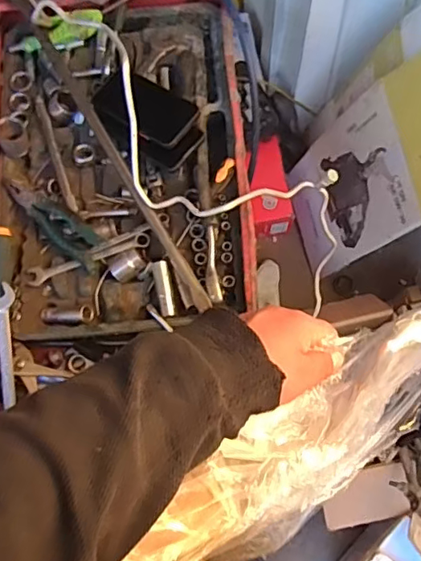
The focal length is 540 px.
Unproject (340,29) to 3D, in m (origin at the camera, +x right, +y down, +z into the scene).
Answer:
(0.323, -0.613, 1.394)

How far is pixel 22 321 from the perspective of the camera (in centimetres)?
76.7

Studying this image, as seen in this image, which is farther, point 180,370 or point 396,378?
point 396,378

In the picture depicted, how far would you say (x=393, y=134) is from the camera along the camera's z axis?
121.8 cm

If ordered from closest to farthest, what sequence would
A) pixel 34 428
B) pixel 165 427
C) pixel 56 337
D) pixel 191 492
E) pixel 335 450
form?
pixel 34 428 < pixel 165 427 < pixel 191 492 < pixel 335 450 < pixel 56 337

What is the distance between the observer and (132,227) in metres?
0.805

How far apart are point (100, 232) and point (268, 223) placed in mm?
847

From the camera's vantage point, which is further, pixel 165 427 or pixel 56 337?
pixel 56 337

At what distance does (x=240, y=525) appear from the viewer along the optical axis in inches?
15.28

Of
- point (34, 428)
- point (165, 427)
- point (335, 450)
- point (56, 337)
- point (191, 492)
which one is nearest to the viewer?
point (34, 428)

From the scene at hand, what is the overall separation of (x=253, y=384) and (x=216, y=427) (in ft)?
0.137

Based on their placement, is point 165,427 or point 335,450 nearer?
point 165,427

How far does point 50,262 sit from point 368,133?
0.827m

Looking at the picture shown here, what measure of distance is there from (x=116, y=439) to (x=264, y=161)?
1.338 meters

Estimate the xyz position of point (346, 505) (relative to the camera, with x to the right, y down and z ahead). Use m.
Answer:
(0.307, 0.511, 1.167)

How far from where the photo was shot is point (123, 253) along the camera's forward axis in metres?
0.775

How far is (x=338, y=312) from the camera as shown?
1.364m

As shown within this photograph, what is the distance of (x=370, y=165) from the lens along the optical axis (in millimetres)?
1285

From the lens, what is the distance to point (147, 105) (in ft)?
2.879

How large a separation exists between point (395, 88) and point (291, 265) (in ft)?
1.843

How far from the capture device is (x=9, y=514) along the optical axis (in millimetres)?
292

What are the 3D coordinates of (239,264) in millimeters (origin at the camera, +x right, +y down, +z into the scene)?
(41, -19, 753)

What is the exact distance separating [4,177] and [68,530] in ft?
2.098
